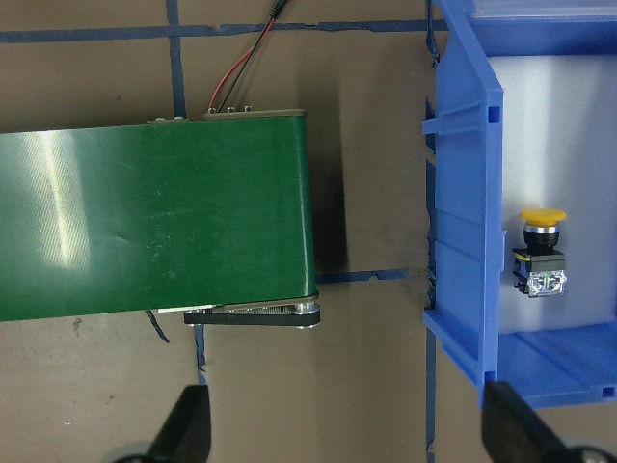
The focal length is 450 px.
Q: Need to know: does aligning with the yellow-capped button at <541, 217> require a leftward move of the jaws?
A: no
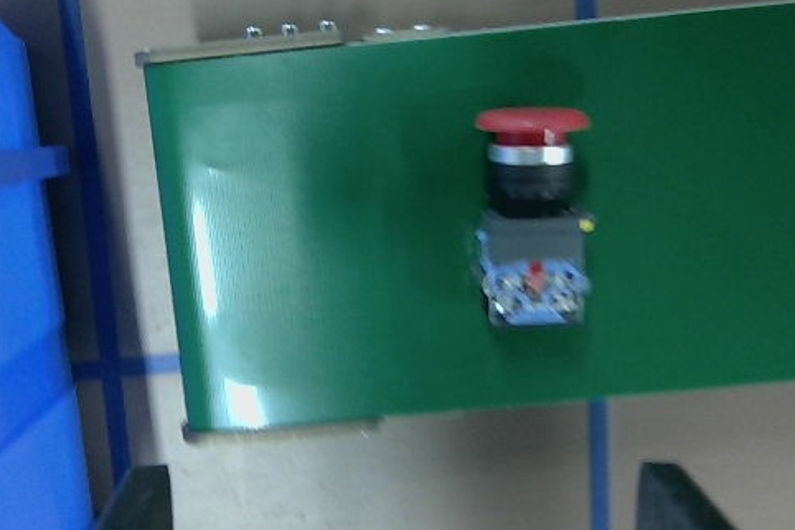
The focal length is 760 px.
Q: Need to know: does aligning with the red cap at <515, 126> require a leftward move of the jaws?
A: no
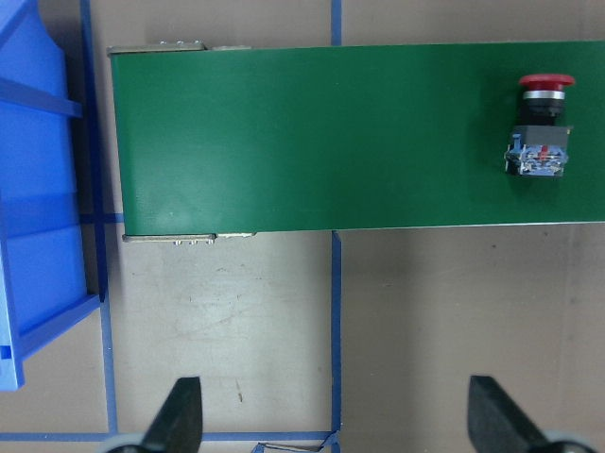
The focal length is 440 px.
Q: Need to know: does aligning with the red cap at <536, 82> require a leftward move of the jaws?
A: no
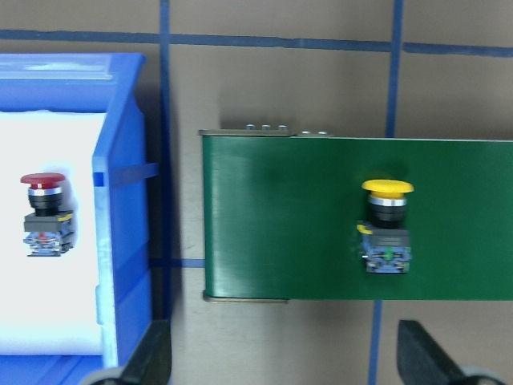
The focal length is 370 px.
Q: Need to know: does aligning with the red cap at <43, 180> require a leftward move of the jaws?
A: yes
